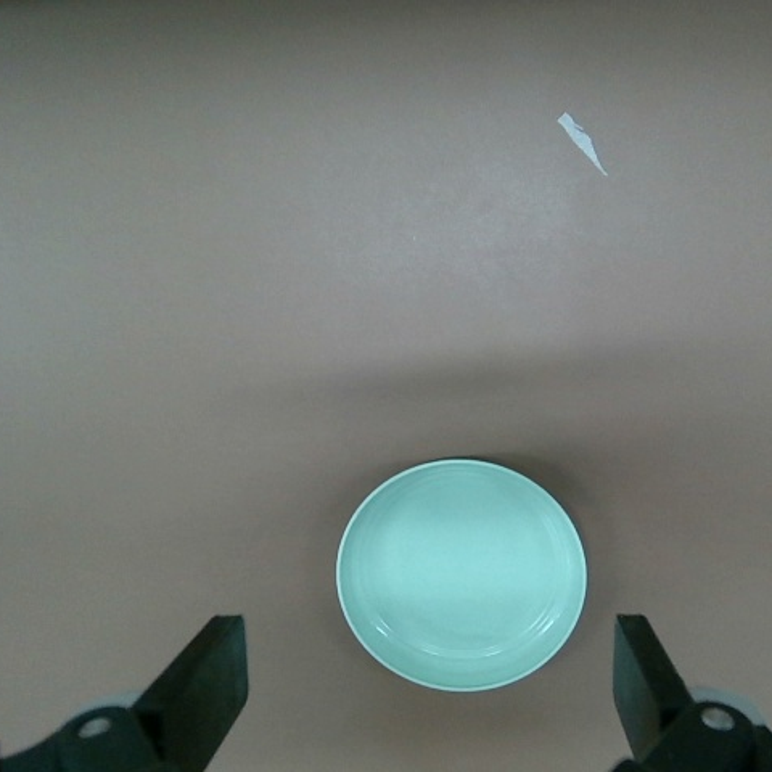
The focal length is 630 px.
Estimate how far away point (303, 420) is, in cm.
49.7
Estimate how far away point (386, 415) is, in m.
0.495
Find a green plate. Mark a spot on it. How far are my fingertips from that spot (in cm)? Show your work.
Where the fingertips would meet: pixel (432, 628), depth: about 16.4 cm
Green plate: pixel (460, 558), depth: about 50.8 cm
Ahead = object depth - fingertip depth = 50.8 - 16.4 = 34.4 cm
Right of the fingertips: about 0.2 cm
Down from the fingertips: about 7.3 cm
Distance = sqrt(ahead^2 + right^2 + down^2) = sqrt(34.4^2 + 0.2^2 + 7.3^2) = 35.2 cm
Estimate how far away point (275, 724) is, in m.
0.545
